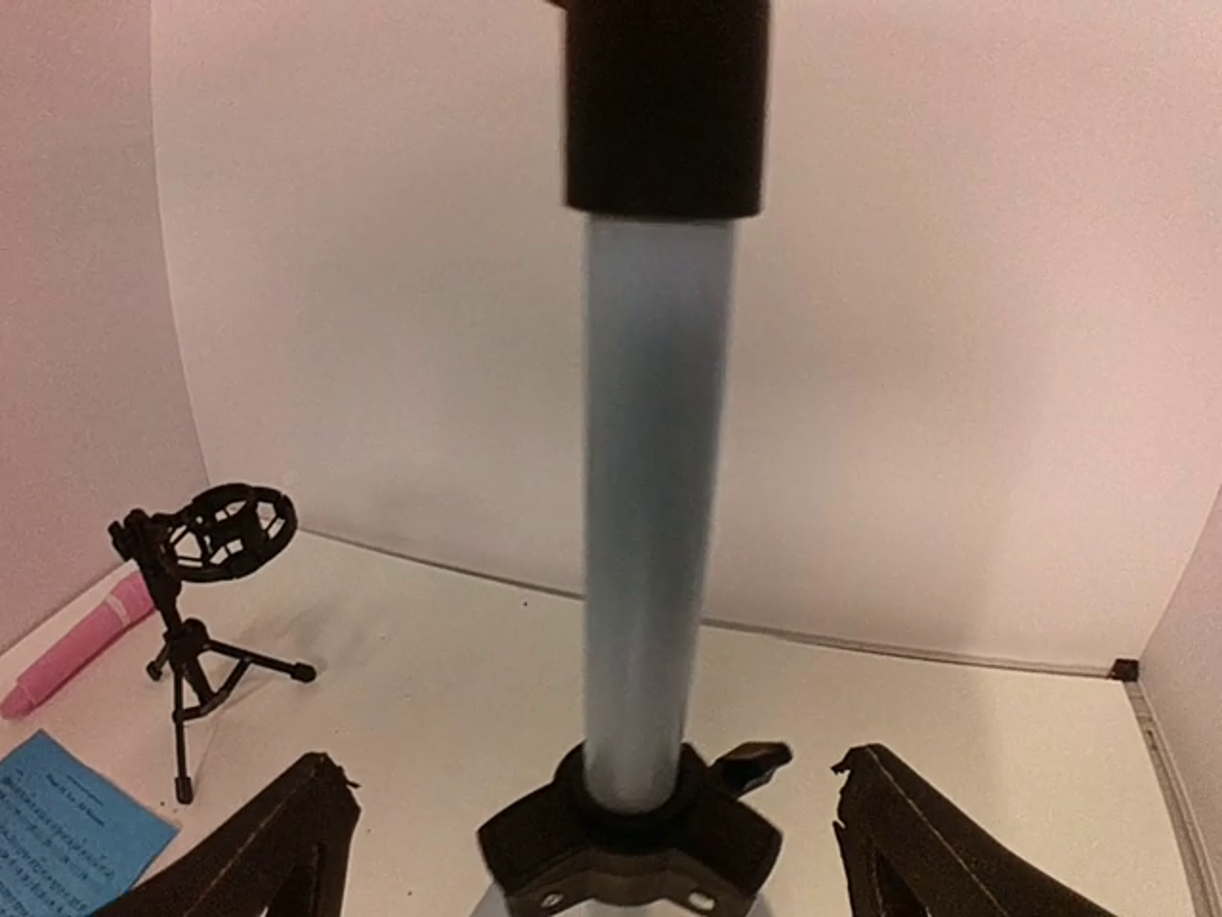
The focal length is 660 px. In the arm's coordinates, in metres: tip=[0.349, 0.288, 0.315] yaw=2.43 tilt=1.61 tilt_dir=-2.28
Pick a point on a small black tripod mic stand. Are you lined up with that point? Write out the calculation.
Small black tripod mic stand: pixel (235, 526)
Where the gripper would land if lowered vertically: (594, 874)
Error right in the picture ≈ -0.222 m
Error up in the picture ≈ 0.254 m
Picture right, in the arm's axes = (cos(yaw), sin(yaw)) = (cos(2.43), sin(2.43)) = (-0.757, 0.653)
Picture up, in the arm's axes = (-sin(yaw), cos(yaw)) = (-0.653, -0.757)
Move = error right × picture right + error up × picture up = -0.222 × (-0.757, 0.653) + 0.254 × (-0.653, -0.757) = (0.002, -0.337) m
New position = tip + move = (0.349, 0.288) + (0.002, -0.337) = (0.351, -0.049) m
Distance to move = √(0.002² + (-0.337)²) = 0.337 m
Lined up (within 0.02 m)? 0.337 ≥ 0.02, so no
